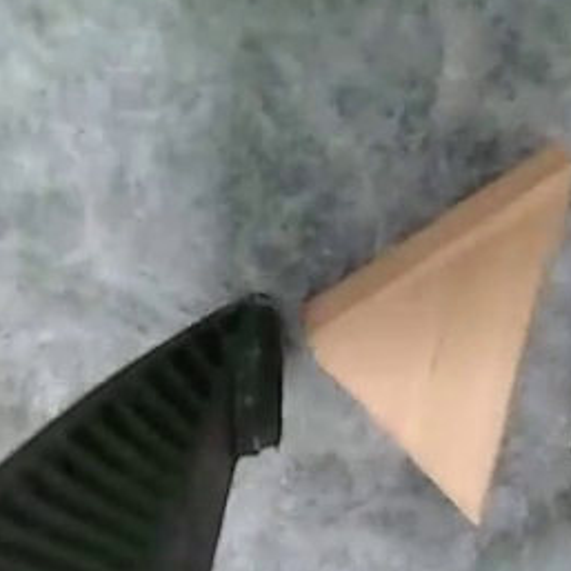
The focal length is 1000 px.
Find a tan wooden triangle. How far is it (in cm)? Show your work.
Pixel: (447, 301)
Edges: (339, 283), (524, 337)
Size in pixels = √((524 - 339)² + (337 - 283)²) = 193 px
Real size ≈ 2.2 cm
Distance = focal length · real size / size in pixels = 1000 · 2.2 / 193 = 11.4 cm
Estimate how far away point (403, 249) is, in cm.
11.5
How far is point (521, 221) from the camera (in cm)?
10.7
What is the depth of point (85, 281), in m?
0.121
